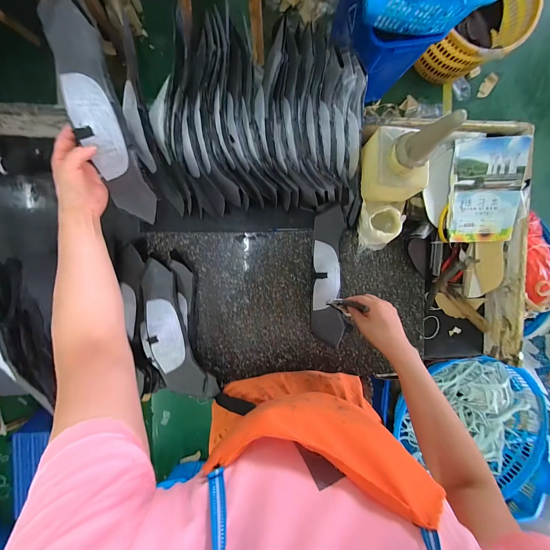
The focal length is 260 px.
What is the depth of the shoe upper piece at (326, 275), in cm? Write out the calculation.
Endpoints: (329, 206), (328, 345)
Actual size ≈ 31.3 cm
Size in the image = √((329 − 328)² + (345 − 206)²) = 139 px
Distance = focal length × actual size / size in the image = 260 × 31.3 / 139 = 58.5 cm
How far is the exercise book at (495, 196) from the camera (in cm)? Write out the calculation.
Endpoints: (489, 137), (489, 241)
Actual size ≈ 22.5 cm
Size in the image = 241 − 137 = 104 px
Distance = focal length × actual size / size in the image = 260 × 22.5 / 104 = 56.2 cm
